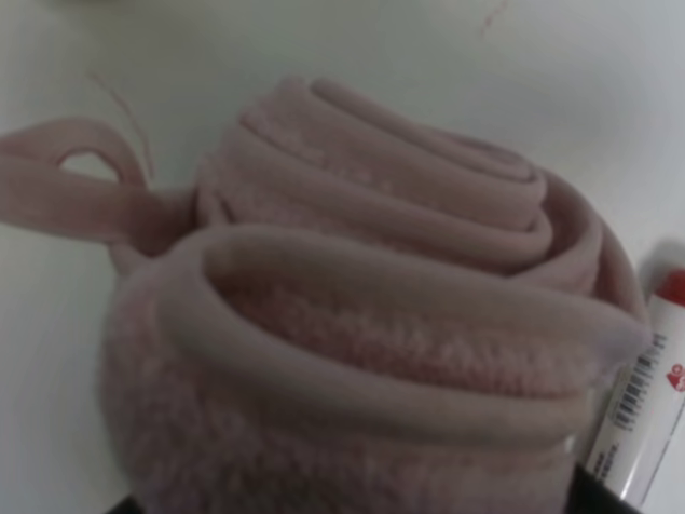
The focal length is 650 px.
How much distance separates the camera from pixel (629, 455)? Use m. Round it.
0.10m
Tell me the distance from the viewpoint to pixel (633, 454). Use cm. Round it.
10cm
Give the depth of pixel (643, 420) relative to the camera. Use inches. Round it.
4in
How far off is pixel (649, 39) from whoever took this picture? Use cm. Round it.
13cm
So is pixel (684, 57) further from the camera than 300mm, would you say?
No
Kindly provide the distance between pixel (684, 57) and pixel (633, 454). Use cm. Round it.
7cm
